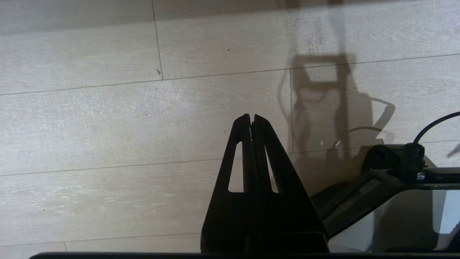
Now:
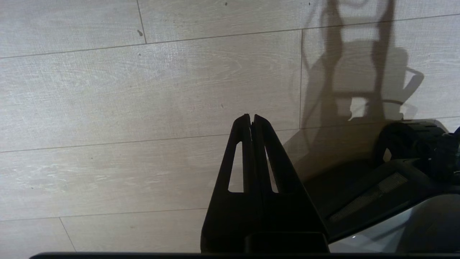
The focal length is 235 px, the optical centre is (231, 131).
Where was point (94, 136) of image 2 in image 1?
[109, 159]
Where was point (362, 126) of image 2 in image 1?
[348, 150]
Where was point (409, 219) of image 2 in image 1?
[386, 213]
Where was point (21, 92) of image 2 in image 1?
[52, 120]
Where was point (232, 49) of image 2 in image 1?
[233, 84]
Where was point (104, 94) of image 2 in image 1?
[123, 121]
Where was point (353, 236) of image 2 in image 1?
[340, 235]
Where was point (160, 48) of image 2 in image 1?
[174, 83]
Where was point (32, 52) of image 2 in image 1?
[68, 86]
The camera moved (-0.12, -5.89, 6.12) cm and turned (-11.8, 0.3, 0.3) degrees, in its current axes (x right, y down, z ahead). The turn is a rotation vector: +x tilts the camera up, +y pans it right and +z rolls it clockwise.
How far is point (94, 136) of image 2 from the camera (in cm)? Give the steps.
Match in image 1: (109, 159)
Lens distortion: small
Corrected for the turn = (109, 159) rotated by (11.8, -0.3, -0.3) degrees = (108, 111)
Parallax in y = 111 - 136 = -25 px
Pixels from centre = 111 - 131 = -20 px
Depth = (focal length * move down - pixels from centre * move ahead) / parallax = (235 * (-5.89) - (-20) * 6.12) / (-25) = (-1384.15 - (-122.4)) / (-25) = -1261.75 / (-25) = 50.5 cm
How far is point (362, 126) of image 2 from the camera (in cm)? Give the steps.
Match in image 1: (348, 150)
Lens distortion: small
Corrected for the turn = (348, 150) rotated by (11.8, -0.3, -0.3) degrees = (347, 101)
Parallax in y = 101 - 126 = -25 px
Pixels from centre = 101 - 131 = -30 px
Depth = (focal length * move down - pixels from centre * move ahead) / parallax = (235 * (-5.89) - (-30) * 6.12) / (-25) = (-1384.15 - (-183.6)) / (-25) = -1200.55 / (-25) = 48.0 cm
